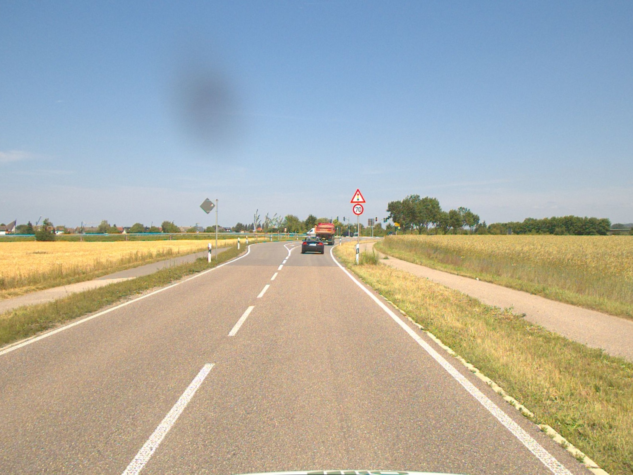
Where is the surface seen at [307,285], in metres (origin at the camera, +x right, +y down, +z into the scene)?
(-0.26, 1.34, 18.72)

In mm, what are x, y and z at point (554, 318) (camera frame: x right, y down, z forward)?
(5438, 1748, 14526)

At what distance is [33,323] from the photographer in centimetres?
1106

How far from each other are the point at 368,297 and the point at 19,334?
8.08 meters

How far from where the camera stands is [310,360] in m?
7.69

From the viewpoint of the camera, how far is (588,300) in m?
17.7

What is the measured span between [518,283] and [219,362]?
1806 cm

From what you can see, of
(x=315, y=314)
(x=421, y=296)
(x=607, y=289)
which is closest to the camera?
(x=315, y=314)

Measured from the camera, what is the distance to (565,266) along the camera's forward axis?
23.6 meters

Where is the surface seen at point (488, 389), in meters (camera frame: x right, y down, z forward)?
(1.73, 1.46, 6.43)

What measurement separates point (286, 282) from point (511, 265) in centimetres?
1352

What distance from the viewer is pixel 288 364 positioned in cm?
748

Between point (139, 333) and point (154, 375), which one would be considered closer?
point (154, 375)

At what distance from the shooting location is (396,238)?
70842mm

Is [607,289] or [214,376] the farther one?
[607,289]

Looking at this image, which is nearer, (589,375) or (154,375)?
(154,375)

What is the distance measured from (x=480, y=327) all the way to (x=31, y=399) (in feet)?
24.4

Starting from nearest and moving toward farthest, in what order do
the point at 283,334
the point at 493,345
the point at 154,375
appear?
the point at 154,375, the point at 493,345, the point at 283,334

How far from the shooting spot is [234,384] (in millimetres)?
6543

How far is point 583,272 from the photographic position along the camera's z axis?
22.0 metres

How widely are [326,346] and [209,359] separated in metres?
1.71

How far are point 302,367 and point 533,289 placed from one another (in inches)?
624

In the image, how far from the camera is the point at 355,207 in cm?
3348
